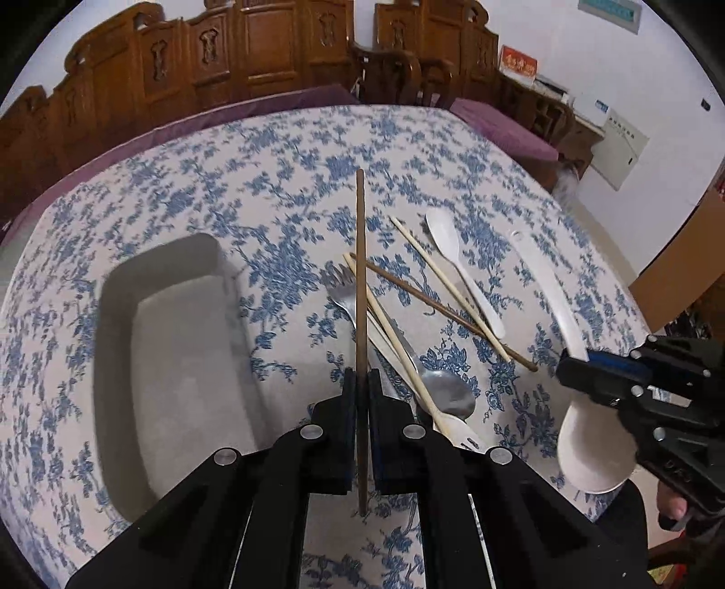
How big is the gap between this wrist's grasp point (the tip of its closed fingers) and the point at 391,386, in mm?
81

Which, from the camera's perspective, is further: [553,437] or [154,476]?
[553,437]

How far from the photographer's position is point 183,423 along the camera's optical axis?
0.553ft

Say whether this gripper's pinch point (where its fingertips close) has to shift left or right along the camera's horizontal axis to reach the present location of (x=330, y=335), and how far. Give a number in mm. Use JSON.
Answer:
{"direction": "left", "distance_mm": 25}

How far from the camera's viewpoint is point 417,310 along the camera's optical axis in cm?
24.2

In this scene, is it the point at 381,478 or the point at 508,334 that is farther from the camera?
the point at 508,334

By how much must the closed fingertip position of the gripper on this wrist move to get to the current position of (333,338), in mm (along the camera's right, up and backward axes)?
(-23, 11, -90)

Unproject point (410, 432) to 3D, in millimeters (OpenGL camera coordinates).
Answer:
(15, -38, -79)

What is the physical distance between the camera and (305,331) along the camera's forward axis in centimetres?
22.1

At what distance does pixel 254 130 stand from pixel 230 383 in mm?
459

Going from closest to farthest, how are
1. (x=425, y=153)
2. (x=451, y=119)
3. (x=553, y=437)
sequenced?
1. (x=553, y=437)
2. (x=425, y=153)
3. (x=451, y=119)

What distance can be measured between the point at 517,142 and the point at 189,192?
102.4cm

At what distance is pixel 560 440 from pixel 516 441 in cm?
8.4

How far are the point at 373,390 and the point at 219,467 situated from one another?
0.208 feet

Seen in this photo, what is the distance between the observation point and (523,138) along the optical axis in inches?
31.02

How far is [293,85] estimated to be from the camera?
845 mm

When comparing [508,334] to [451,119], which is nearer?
[508,334]

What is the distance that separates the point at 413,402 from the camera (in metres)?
0.20

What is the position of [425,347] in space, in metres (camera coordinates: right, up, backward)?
(0.052, -0.032, -0.224)

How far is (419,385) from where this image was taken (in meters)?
0.19

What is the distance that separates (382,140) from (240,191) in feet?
0.84

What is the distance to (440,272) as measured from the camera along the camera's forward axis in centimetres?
26.1

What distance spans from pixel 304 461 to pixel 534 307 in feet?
0.91

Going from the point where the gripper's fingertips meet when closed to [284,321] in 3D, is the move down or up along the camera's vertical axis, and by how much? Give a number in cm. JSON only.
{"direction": "up", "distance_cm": 2.4}

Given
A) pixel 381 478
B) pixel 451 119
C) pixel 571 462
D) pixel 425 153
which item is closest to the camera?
pixel 381 478

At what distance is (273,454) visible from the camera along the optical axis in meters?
0.07

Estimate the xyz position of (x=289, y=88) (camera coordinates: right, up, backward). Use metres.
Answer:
(-0.295, 0.900, -0.847)
